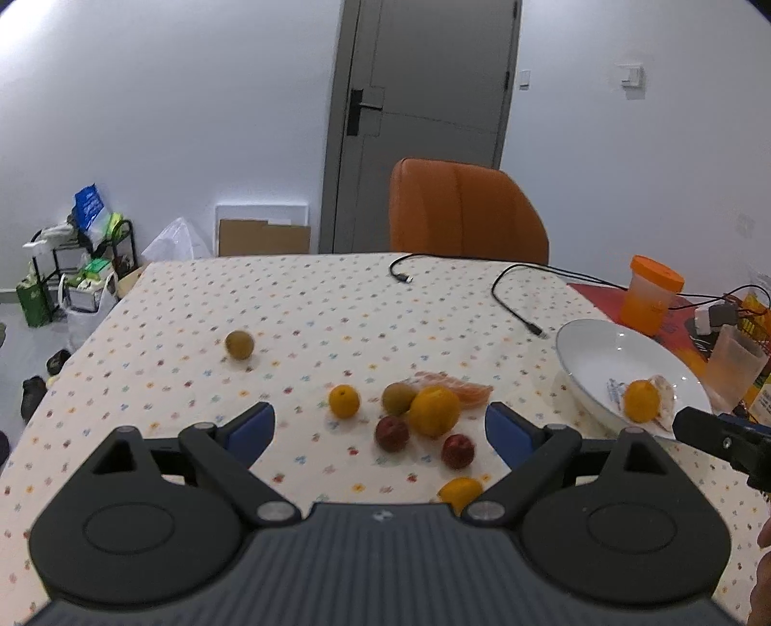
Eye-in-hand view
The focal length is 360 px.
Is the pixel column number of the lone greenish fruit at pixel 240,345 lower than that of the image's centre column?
yes
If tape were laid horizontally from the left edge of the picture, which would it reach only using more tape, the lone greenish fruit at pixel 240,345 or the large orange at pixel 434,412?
the large orange
